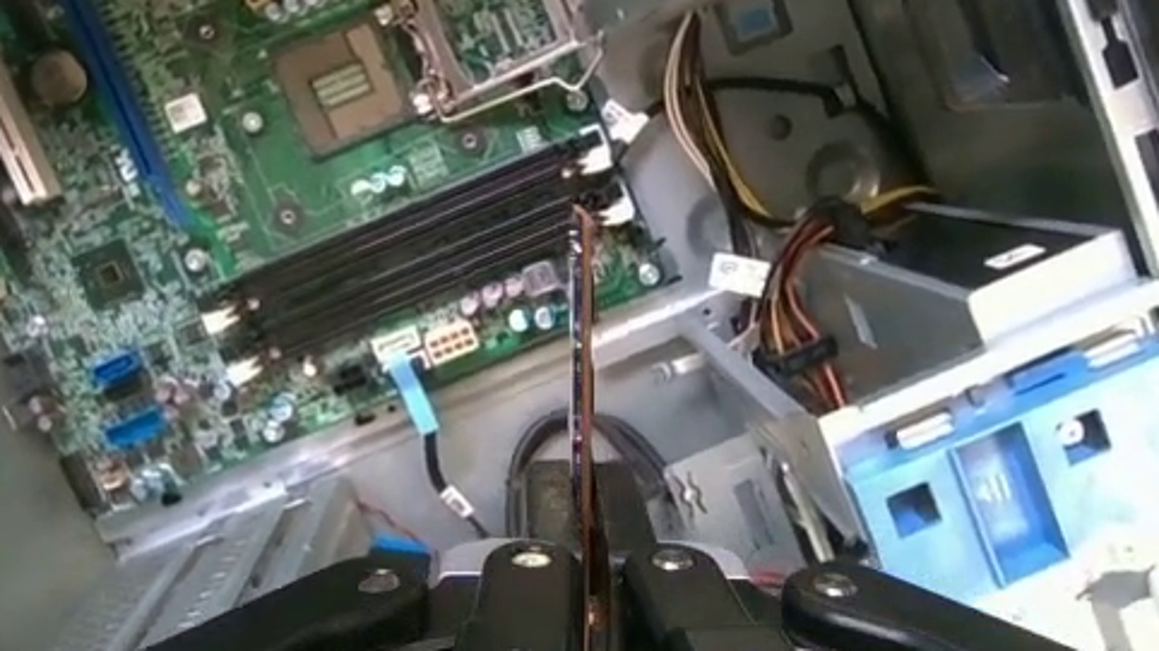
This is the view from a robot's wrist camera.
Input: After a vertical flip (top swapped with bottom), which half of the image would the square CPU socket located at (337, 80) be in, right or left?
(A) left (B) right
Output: (A) left
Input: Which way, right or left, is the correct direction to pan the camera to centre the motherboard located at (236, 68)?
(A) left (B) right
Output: (A) left
